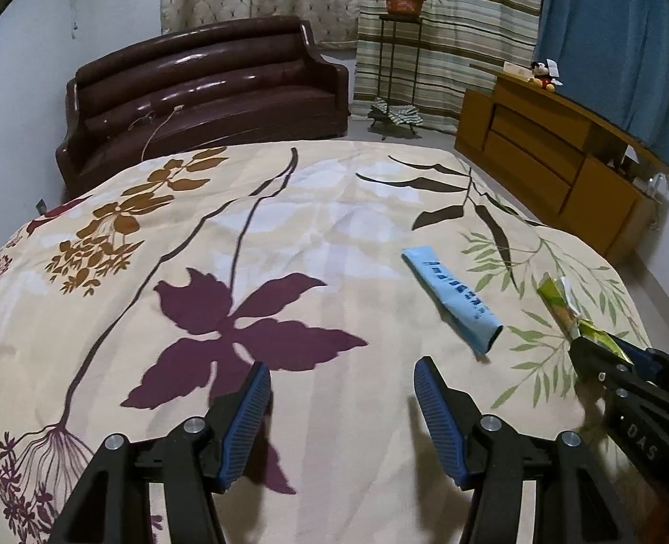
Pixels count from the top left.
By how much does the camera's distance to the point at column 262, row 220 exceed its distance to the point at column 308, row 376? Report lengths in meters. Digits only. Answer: 0.081
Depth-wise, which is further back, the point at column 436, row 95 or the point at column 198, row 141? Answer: point at column 436, row 95
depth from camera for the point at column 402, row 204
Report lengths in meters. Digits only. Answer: 0.248
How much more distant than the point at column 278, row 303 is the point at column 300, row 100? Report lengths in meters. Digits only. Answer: 1.424
